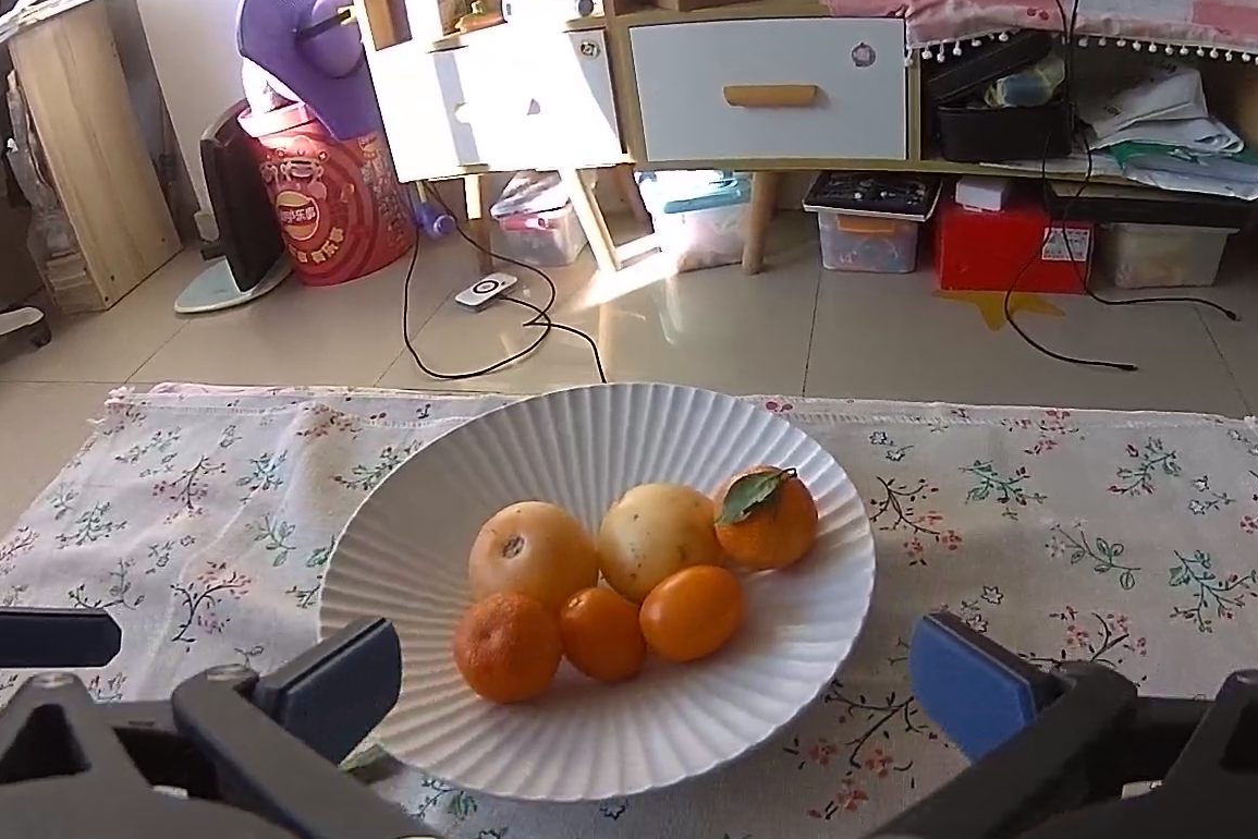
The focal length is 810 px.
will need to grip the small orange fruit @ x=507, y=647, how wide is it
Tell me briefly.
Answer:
roughly 4 centimeters
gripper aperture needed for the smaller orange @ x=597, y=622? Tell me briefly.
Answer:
Looks like 3 centimeters.
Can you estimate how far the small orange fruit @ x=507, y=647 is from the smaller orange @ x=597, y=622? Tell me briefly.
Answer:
Roughly 3 centimeters.
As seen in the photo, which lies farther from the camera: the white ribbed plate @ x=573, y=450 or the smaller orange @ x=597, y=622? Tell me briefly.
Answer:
The white ribbed plate is the farther one.
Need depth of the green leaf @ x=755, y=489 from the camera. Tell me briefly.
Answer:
It's about 28 centimeters away.
